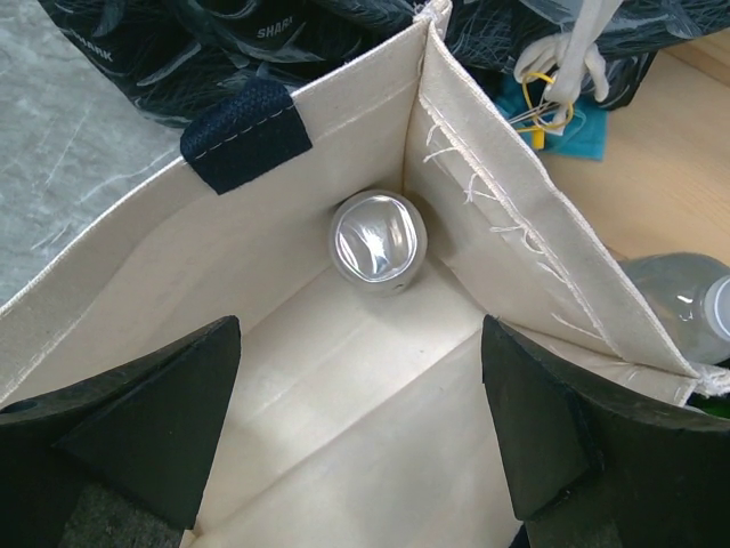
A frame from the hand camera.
Q1. Please tell me the depth of the point at (259, 182) as seen from the camera. Roughly is fine. Write numbers in words.
A1. Eighteen centimetres.

Q2. What's the depth to the point at (49, 477)? Roughly is fine. Write numbers in words.
A2. Six centimetres.

Q3. distance from camera to the point at (319, 127)? Roughly is fine. Write numbers in words.
A3. Sixteen centimetres.

Q4. Relative to the camera, is the point at (295, 226) nearer than the point at (146, 273)? Return a boolean.
A4. False

Q5. Which sits in front relative to the camera, the point at (105, 160) or the point at (219, 58)?
A5. The point at (219, 58).

